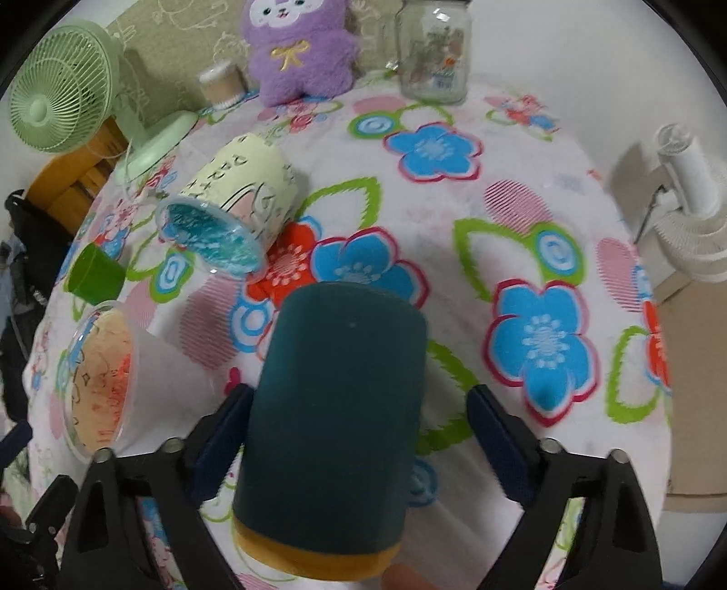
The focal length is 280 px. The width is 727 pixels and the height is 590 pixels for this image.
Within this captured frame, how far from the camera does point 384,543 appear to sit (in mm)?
68

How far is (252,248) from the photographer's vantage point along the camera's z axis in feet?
0.440

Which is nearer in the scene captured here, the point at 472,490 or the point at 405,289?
the point at 472,490

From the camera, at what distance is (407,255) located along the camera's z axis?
162mm

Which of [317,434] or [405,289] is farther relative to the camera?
[405,289]

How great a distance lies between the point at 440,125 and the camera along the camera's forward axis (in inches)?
8.48

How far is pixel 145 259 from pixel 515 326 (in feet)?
0.963

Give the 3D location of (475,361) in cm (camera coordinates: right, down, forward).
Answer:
(5.8, 2.6, 13.3)

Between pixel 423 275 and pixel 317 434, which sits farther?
pixel 423 275

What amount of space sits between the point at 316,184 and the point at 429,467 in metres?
0.200

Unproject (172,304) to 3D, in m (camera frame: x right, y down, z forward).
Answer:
(-0.138, -0.004, 0.171)

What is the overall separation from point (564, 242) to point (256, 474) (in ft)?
0.716

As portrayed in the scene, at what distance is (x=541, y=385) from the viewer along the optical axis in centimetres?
12.3

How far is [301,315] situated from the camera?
0.096 meters

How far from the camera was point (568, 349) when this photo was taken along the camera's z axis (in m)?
0.127

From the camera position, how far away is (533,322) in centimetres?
13.7

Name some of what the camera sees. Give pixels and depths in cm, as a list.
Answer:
- dark teal cup [336, 408]: 8.0 cm

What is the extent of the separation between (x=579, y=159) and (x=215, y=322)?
0.357 meters
